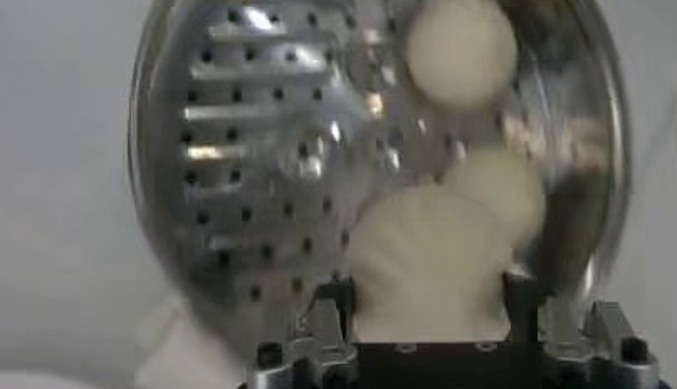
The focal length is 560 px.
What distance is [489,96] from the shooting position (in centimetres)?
34.9

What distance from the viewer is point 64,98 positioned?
0.441 meters

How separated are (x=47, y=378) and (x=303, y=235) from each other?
0.215 m

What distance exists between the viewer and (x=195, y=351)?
27.3 cm

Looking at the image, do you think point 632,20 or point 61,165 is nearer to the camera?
point 61,165

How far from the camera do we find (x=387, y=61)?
0.360 m

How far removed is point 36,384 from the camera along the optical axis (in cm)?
41.2

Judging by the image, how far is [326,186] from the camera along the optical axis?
34.8 cm

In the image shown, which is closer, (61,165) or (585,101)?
(585,101)

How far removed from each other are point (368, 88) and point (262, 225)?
110 mm

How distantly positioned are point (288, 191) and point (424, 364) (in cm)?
19.8

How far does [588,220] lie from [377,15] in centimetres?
19.2

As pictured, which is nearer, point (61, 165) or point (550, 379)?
point (550, 379)

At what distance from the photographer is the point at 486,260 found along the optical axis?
223 millimetres

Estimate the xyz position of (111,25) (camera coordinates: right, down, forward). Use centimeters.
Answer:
(-17.7, -13.3, 45.2)

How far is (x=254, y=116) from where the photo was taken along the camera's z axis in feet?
1.095

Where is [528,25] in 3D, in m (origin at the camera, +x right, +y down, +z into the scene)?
(0.130, -0.116, 0.361)

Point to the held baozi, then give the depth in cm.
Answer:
[434,254], 22.4 cm
